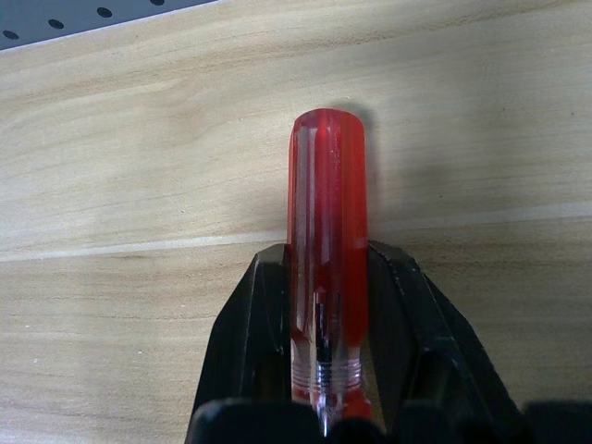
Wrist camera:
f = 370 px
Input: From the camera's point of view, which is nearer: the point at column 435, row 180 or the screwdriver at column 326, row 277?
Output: Comparing the point at column 435, row 180 with the screwdriver at column 326, row 277, the nearer to the camera is the screwdriver at column 326, row 277.
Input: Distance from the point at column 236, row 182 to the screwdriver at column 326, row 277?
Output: In the real scene, the screwdriver at column 326, row 277 and the point at column 236, row 182 are separated by 5.9 centimeters, point to point.
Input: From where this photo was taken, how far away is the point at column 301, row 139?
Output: Looking through the camera, the point at column 301, row 139 is about 10.8 centimeters away.
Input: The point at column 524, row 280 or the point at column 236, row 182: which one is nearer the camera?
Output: The nearer to the camera, of the point at column 524, row 280 and the point at column 236, row 182, is the point at column 524, row 280.
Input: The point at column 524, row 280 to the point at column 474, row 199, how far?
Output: The straight-line distance between the point at column 524, row 280 and the point at column 474, row 199 is 2.7 centimeters.
